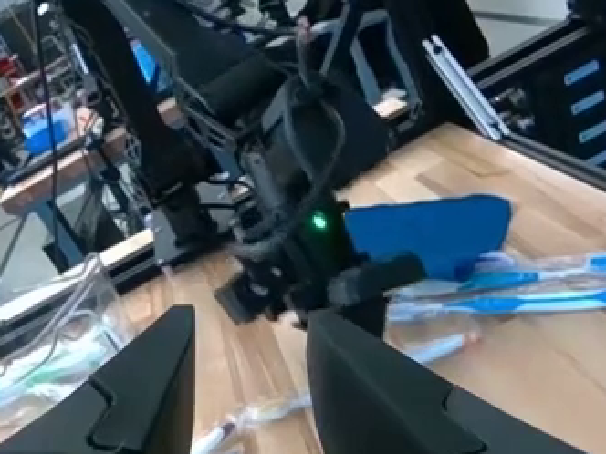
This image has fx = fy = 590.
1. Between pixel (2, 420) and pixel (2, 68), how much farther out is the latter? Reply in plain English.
The difference in camera distance, pixel (2, 68) minus pixel (2, 420), is 429.6 centimeters.
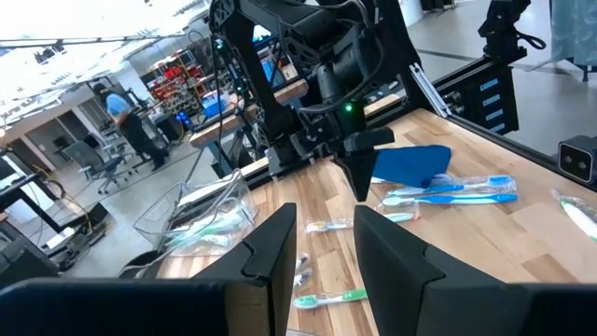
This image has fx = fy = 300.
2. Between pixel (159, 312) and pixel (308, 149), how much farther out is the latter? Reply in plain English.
The difference in camera distance, pixel (308, 149) minus pixel (159, 312), is 39.7 centimeters.
